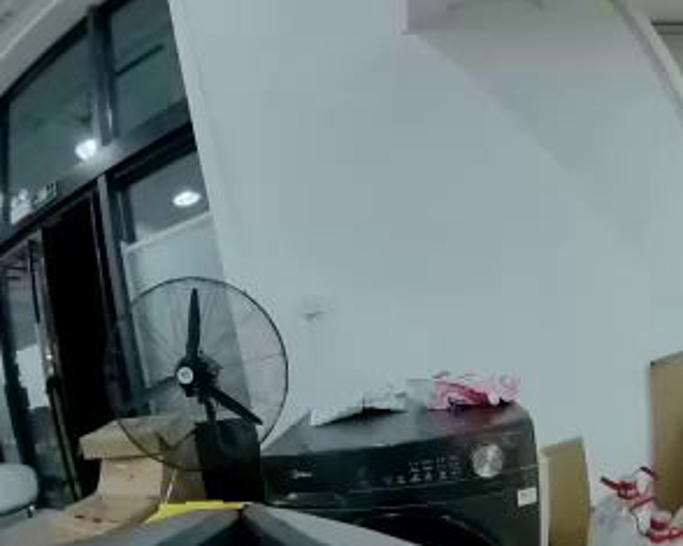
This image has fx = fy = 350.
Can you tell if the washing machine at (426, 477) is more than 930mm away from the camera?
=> No.
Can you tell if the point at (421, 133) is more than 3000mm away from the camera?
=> No.
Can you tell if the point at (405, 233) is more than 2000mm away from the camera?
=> No.
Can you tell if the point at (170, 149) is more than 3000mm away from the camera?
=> No.
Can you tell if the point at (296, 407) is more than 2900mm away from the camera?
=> No.
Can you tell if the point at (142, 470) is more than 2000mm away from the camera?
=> No.
